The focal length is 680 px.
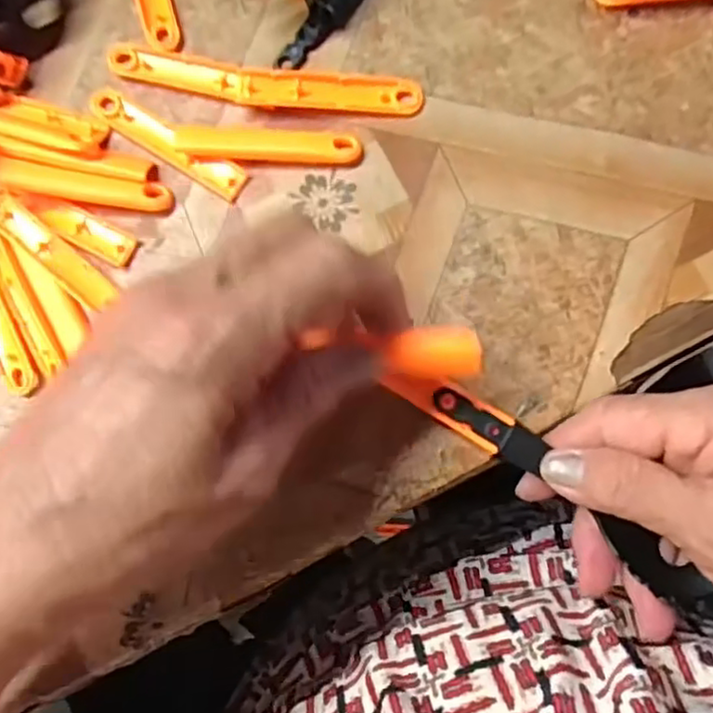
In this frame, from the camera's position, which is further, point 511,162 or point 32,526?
point 511,162

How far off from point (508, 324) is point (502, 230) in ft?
0.126

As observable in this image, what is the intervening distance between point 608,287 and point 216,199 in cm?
16.3

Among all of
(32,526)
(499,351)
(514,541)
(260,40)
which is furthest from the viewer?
(514,541)

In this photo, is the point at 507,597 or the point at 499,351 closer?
the point at 499,351

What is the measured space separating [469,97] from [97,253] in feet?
0.548

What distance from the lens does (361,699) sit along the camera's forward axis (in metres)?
0.266

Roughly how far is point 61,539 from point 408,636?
170 mm

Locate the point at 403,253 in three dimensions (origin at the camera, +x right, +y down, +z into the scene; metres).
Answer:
(0.019, -0.041, 0.274)

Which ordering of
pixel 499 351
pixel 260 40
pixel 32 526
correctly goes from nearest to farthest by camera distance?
pixel 32 526, pixel 499 351, pixel 260 40

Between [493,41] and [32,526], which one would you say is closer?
[32,526]

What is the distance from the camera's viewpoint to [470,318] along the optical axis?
0.267 m

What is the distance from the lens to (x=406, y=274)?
27.3 cm

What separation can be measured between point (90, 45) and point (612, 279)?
245 mm

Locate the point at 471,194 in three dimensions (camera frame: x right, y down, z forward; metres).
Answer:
(0.046, -0.066, 0.275)

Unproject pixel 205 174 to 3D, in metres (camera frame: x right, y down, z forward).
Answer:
(-0.063, -0.076, 0.283)

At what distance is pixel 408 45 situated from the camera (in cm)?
28.8

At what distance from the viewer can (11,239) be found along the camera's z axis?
27.9 centimetres

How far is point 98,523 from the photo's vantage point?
167 millimetres

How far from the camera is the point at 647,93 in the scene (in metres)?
0.274

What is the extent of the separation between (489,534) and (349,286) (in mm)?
208

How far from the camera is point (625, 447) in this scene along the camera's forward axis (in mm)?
233

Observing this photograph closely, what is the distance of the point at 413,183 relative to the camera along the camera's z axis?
0.910ft
